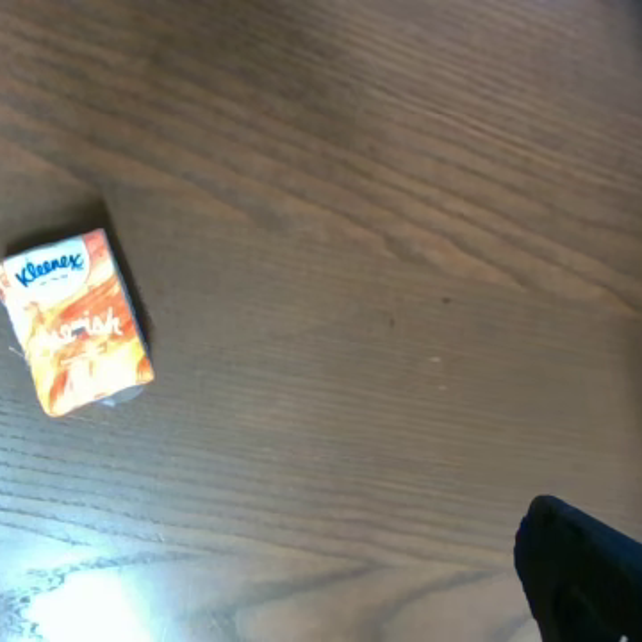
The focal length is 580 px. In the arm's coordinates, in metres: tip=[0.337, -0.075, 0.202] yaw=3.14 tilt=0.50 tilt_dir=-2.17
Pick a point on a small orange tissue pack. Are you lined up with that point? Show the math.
Small orange tissue pack: at (59, 284)
Going straight down, the gripper lands at: (122, 378)
Error right in the picture ≈ -0.027 m
Error up in the picture ≈ 0.043 m
Picture right, in the arm's axes = (cos(yaw), sin(yaw)) = (cos(3.14), sin(3.14)) = (-1.000, 0.002)
Picture up, in the arm's axes = (-sin(yaw), cos(yaw)) = (-0.002, -1.000)
Move = error right × picture right + error up × picture up = -0.027 × (-1.000, 0.002) + 0.043 × (-0.002, -1.000) = (0.027, -0.043) m
Goal = tip + move = (0.337, -0.075) + (0.027, -0.043) = (0.364, -0.118) m
Distance to move = √(0.027² + (-0.043)²) = 0.051 m
Lined up (within 0.02 m)? 0.051 ≥ 0.02, so no
